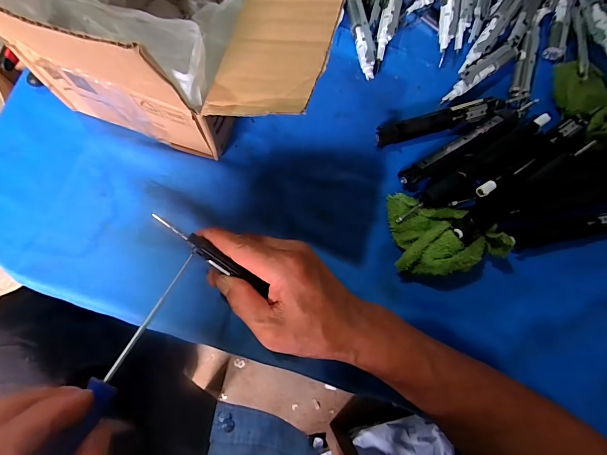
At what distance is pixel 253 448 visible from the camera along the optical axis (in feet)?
1.27

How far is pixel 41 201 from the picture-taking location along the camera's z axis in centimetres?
31.3

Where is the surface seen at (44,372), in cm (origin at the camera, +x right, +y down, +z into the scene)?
(-24.0, 13.5, 30.9)

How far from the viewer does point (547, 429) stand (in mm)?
251

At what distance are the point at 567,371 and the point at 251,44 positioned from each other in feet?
1.31

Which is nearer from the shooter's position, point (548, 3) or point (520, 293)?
point (520, 293)

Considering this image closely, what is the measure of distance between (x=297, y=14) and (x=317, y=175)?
0.479 feet

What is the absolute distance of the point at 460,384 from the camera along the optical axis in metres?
0.26

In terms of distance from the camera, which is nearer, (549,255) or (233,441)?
(549,255)

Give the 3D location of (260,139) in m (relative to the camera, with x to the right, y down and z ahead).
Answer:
(-0.044, -0.091, 0.349)

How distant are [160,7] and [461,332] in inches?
17.37

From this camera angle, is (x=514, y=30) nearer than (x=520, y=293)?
No

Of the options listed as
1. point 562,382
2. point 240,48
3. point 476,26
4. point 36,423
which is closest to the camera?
point 36,423

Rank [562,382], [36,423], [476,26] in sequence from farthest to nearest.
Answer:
[476,26] → [562,382] → [36,423]

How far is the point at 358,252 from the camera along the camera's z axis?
13.24 inches

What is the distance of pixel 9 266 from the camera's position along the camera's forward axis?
301 mm

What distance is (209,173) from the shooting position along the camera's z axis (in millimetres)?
337

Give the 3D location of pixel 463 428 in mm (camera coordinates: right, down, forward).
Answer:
(125, 158, 274)

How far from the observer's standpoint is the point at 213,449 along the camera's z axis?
372mm

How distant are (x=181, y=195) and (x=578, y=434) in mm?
373

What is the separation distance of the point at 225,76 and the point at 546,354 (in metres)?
0.38

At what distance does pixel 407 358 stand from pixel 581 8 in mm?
429

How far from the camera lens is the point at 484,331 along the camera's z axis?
33.6cm
